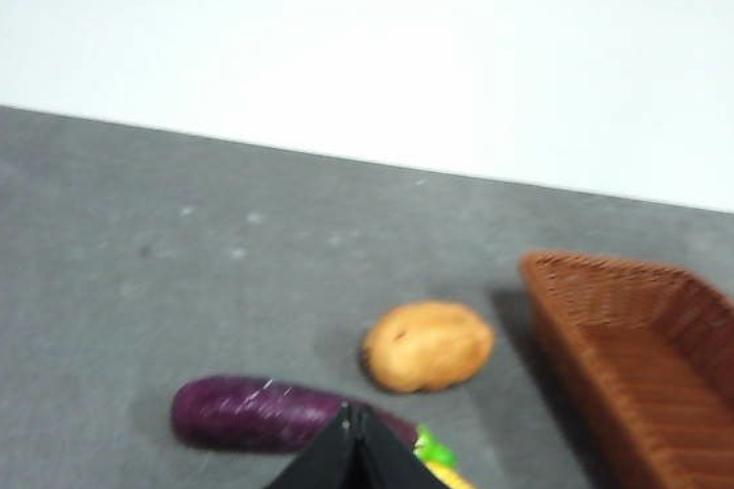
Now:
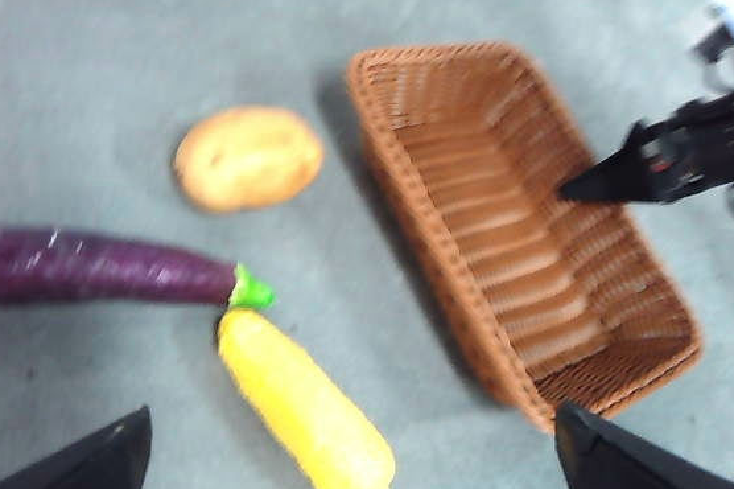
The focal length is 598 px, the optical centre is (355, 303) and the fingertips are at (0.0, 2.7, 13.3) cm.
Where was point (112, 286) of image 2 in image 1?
[311, 428]
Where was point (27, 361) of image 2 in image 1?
out of view
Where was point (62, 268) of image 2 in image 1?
[274, 405]
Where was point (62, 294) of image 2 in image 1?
[267, 438]
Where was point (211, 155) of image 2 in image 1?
[396, 332]
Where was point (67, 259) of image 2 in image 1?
[278, 398]
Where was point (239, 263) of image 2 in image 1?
[421, 424]
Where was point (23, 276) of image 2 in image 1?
[242, 411]
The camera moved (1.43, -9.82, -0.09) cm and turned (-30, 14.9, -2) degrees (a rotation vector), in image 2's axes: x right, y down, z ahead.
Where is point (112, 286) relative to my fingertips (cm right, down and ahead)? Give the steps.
Same point in image 1: (311, 428)
Lens distortion: small
Corrected for the turn = (311, 428) rotated by (30, -14.9, 2) degrees = (141, 98)
Parallax in y = 98 − 286 = -188 px
Pixels from centre = 98 − 303 = -205 px
Depth = (focal length × move down − pixels from centre × move ahead) / parallax = (598 × (-9.82) − (-205) × (-0.09)) / (-188) = (-5872.36 − 18.45) / (-188) = -5890.81 / (-188) = 31.3 cm
Right of the camera = (x − centre x) × depth / focal length = (112 − 355) × 31.3 / 598 = -12.7 cm
Down from the camera = (y − centre y) × depth / focal length = (286 − 303) × 31.3 / 598 = -0.9 cm
Offset = (right, down, depth) − fingertips = (-12.7, -0.9, 31.3) − (0.0, 2.7, 13.3) = (-12.7, -3.6, 18.0) cm
Between the fingers? no
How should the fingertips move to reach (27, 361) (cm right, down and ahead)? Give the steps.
Same point in image 1: out of view, so can't triangulate
Depth ≈ 30.8 cm
Right of the camera = (x − centre x) × depth / focal length = (27 − 355) × 30.8 / 598 = -16.9 cm
Down from the camera = (y − centre y) × depth / focal length = (361 − 303) × 30.8 / 598 = 3.0 cm
Offset = (right, down, depth) − fingertips = (-16.9, 3.0, 30.8) − (0.0, 2.7, 13.3) = (-16.9, 0.3, 17.5) cm
Between the fingers? no
